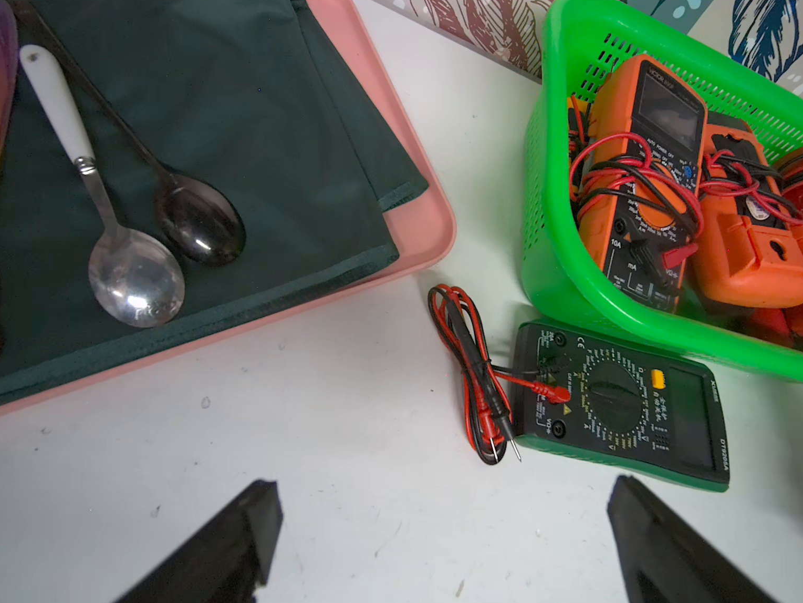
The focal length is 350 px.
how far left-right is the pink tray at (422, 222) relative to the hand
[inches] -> left: 0.7in
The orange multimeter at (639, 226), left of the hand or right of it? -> right
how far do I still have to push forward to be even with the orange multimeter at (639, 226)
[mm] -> ~161mm
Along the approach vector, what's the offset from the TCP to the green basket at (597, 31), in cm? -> ~28.9cm
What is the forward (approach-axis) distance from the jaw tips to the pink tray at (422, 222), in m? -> ~0.197m
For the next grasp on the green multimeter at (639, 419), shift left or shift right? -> right
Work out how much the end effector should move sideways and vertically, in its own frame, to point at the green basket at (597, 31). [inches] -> right: 4.9in and up: 5.4in
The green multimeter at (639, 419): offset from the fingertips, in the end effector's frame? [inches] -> right: 5.2in, down: 3.7in and forward: 4.6in
